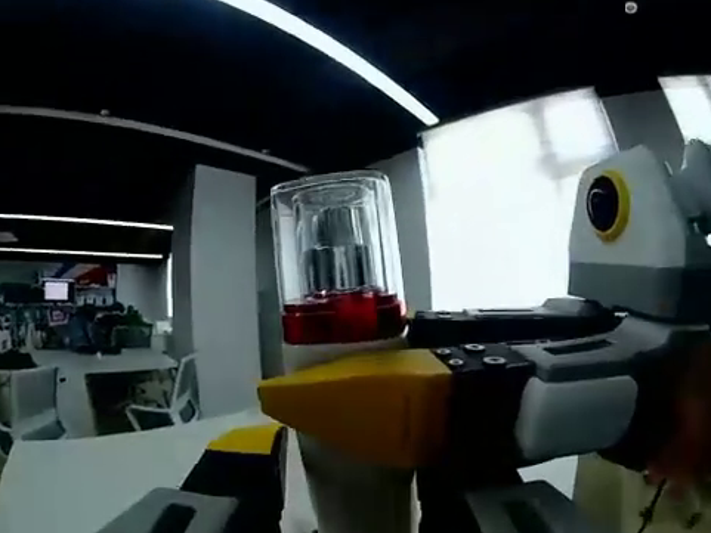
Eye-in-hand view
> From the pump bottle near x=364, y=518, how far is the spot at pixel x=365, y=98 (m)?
Approx. 3.077 m.
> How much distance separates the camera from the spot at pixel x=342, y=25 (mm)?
Approx. 1691 mm.
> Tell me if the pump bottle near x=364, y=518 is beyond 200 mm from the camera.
Nope.
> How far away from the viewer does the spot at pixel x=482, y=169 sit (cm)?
Approx. 242.4 cm.
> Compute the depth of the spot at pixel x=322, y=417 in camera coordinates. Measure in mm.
Approx. 63 mm.
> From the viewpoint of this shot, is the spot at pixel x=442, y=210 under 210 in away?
Yep.
